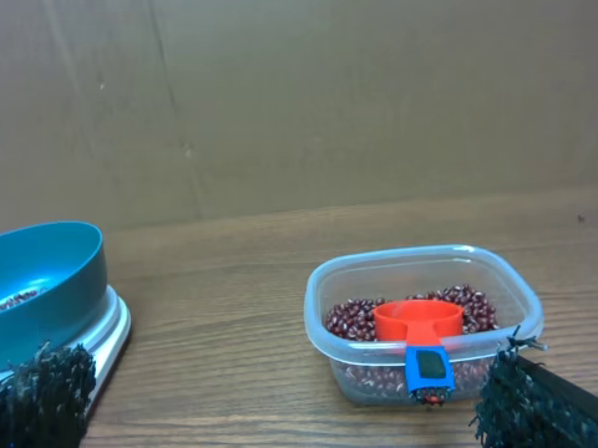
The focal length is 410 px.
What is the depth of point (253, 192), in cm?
62.4
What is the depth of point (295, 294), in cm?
43.7
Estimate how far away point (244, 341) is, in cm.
37.9
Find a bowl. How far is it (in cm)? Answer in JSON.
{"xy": [42, 259], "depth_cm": 42.5}
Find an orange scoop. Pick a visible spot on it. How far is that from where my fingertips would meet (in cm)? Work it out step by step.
Where the fingertips would meet: at (292, 370), depth: about 9.5 cm
Orange scoop: at (411, 327), depth: about 26.1 cm
Ahead = object depth - fingertip depth = 26.1 - 9.5 = 16.6 cm
Right of the fingertips: about 7.7 cm
Down from the fingertips: about 3.4 cm
Straight-line distance = sqrt(ahead^2 + right^2 + down^2) = sqrt(16.6^2 + 7.7^2 + 3.4^2) = 18.6 cm
